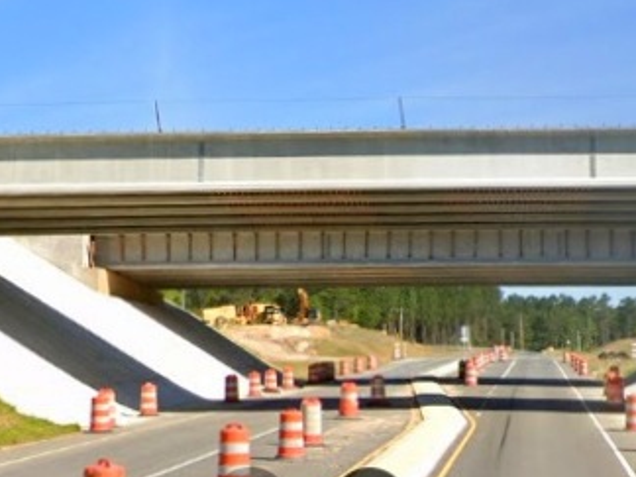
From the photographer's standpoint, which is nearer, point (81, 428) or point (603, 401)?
point (81, 428)

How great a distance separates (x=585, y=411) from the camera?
46032 mm

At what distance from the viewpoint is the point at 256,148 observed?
4263 cm

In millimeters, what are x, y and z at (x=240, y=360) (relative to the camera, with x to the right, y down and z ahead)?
(-4749, 7502, 79459)

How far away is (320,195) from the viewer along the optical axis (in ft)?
143

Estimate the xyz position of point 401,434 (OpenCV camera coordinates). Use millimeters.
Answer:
(2074, 4871, 31762)

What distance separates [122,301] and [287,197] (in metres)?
26.8

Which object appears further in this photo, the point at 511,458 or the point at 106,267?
the point at 106,267

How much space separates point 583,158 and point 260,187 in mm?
10590

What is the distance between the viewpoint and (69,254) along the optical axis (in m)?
66.0

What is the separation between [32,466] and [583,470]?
10.7 metres

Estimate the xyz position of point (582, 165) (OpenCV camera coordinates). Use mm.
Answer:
(8524, -2346, 41203)

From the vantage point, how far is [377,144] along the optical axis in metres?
42.1

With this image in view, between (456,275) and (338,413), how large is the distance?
24.6 metres

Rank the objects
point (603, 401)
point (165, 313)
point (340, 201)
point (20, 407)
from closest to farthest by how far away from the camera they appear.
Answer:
point (20, 407) → point (340, 201) → point (603, 401) → point (165, 313)

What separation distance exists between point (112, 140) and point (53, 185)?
2.46 m

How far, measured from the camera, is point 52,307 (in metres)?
57.1

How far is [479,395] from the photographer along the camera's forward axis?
190 feet

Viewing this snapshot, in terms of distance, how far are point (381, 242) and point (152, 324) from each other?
1507 centimetres

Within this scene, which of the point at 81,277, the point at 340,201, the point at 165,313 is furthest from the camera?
the point at 165,313

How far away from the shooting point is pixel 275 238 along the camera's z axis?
6165 cm

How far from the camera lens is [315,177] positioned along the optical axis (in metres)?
42.4

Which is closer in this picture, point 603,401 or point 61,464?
point 61,464
